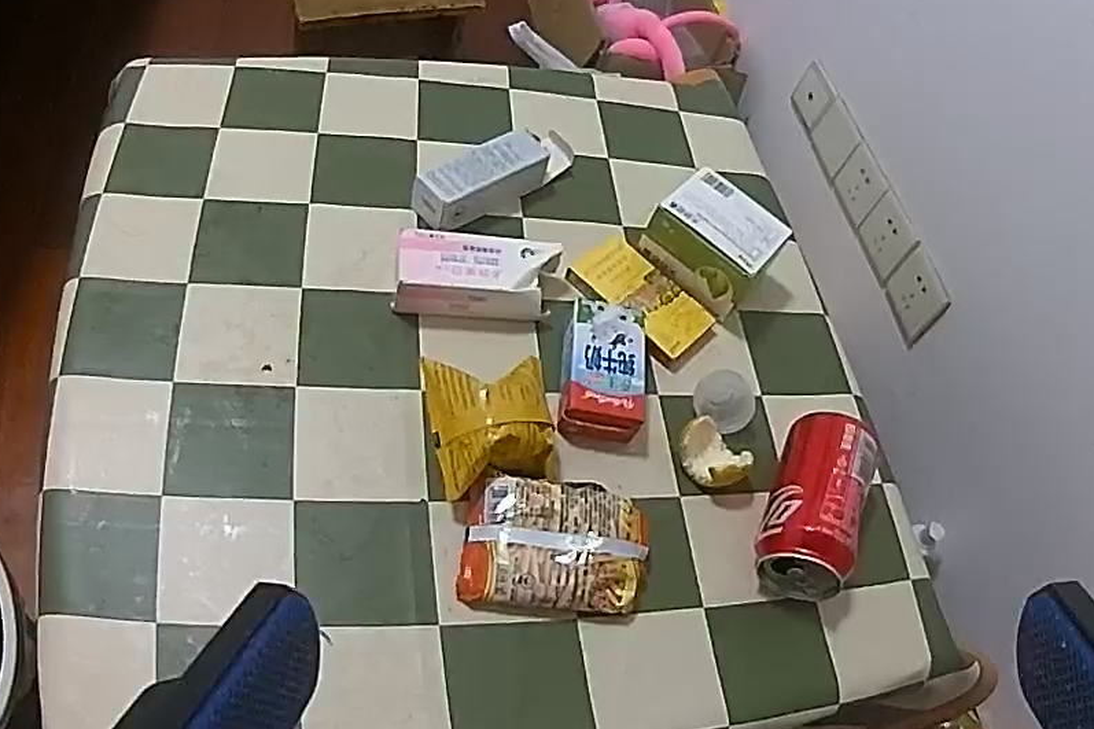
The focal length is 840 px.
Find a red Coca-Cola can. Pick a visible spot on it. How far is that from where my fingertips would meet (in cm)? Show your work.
Where the fingertips would meet: at (666, 561), depth: about 13.1 cm
Red Coca-Cola can: at (809, 536), depth: about 48.0 cm
Forward = object depth - fingertip depth = 48.0 - 13.1 = 34.9 cm
Right of the fingertips: about 8.3 cm
Down from the fingertips: about 7.9 cm
Straight-line distance = sqrt(forward^2 + right^2 + down^2) = sqrt(34.9^2 + 8.3^2 + 7.9^2) = 36.7 cm
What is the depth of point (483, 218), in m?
0.61
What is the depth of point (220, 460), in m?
0.44
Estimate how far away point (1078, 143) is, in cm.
78.2
